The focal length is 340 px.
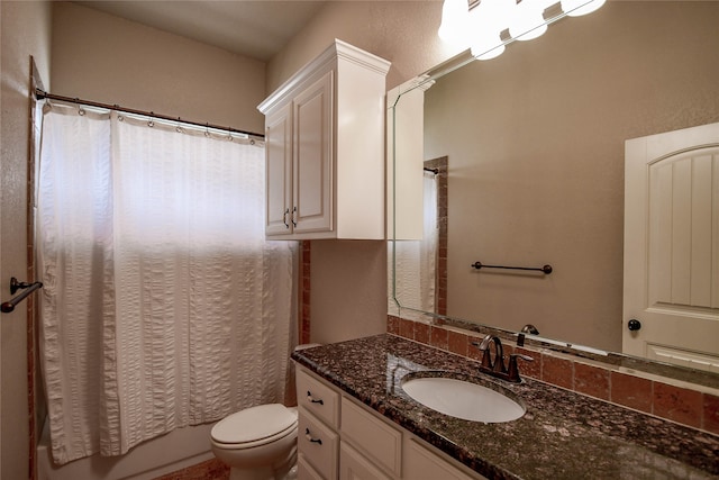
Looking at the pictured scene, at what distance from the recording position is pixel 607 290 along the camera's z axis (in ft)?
3.07

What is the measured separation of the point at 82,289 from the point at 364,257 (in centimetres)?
155

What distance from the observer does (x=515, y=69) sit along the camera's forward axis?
3.82ft

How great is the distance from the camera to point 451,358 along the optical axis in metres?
1.29

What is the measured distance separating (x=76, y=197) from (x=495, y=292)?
2.15 meters

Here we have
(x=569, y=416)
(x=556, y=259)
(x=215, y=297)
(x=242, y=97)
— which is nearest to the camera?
(x=569, y=416)

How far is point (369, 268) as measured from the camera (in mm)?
1814

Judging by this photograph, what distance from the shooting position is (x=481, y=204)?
4.13 ft

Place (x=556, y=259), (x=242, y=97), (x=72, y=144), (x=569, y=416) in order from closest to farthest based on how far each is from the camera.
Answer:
(x=569, y=416), (x=556, y=259), (x=72, y=144), (x=242, y=97)

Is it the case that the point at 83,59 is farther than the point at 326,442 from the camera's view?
Yes

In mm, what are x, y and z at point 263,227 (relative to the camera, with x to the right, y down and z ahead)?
(-677, -87, 2379)

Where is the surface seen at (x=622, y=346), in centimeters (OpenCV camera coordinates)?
(71, 29, 90)

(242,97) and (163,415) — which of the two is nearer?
(163,415)

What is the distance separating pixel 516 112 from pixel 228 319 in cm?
205

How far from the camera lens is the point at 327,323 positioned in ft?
7.18

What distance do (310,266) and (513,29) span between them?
1.75 metres

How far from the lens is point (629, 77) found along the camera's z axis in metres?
0.90

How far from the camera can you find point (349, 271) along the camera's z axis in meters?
1.97

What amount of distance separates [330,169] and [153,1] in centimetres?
167

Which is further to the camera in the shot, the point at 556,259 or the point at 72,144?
the point at 72,144

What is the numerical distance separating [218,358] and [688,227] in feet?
7.79

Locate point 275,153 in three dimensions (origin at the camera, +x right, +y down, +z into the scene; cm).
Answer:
(-49, -50, 197)

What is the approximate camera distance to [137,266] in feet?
6.44
